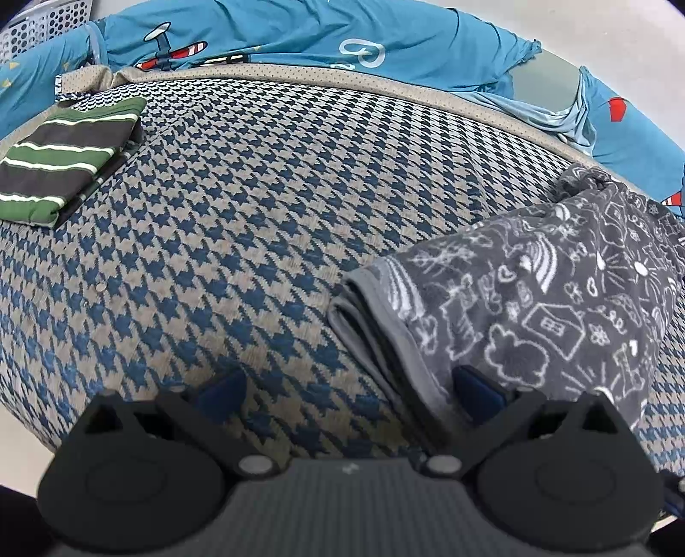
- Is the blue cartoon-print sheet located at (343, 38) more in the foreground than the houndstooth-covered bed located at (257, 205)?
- No
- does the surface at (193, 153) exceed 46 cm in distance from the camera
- No
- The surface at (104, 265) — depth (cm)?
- About 17.4 cm
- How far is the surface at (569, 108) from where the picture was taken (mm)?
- About 385 mm
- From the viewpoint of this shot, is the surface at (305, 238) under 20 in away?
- Yes
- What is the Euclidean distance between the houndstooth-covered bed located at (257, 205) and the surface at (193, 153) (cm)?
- About 11.6 cm
